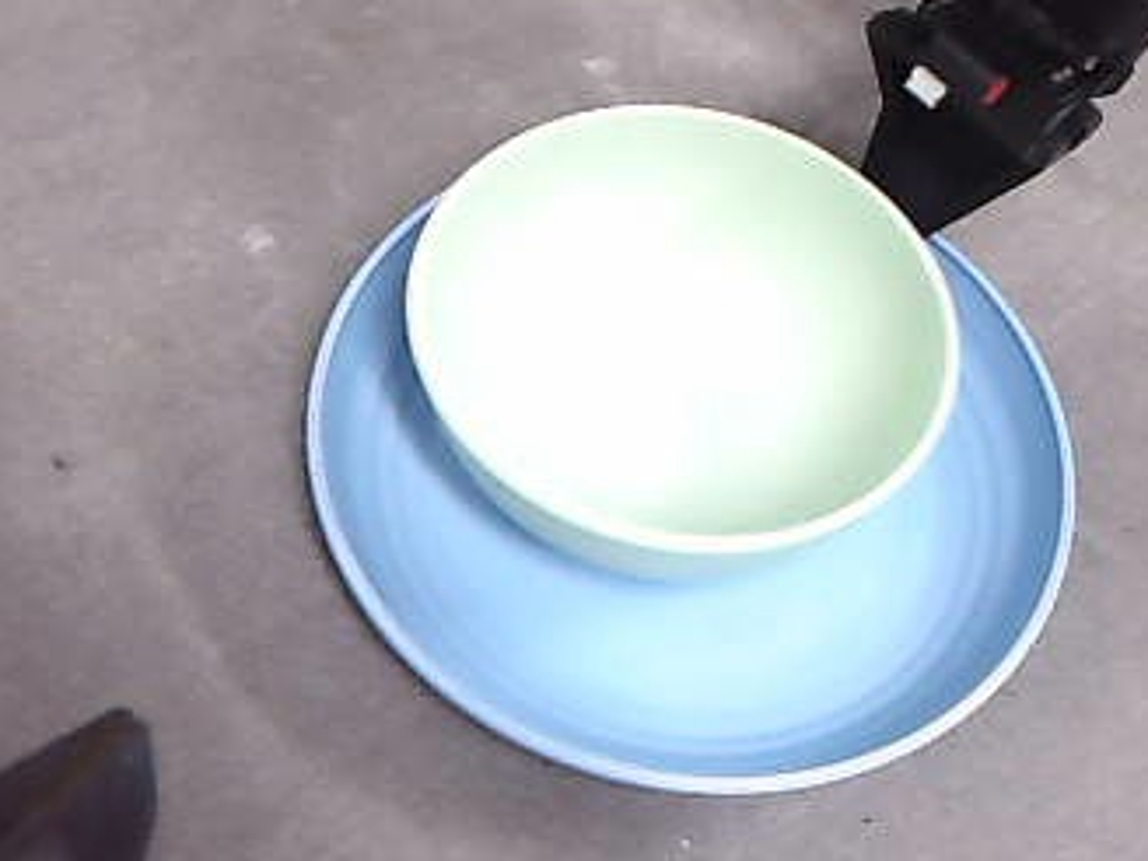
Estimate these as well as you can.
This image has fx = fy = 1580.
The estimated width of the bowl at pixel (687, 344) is 13.4 centimeters.
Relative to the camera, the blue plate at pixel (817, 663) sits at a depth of 39.8 centimeters.
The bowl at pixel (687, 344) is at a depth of 43.6 centimeters.
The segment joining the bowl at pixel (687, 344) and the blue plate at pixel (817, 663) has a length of 9.5 centimeters.
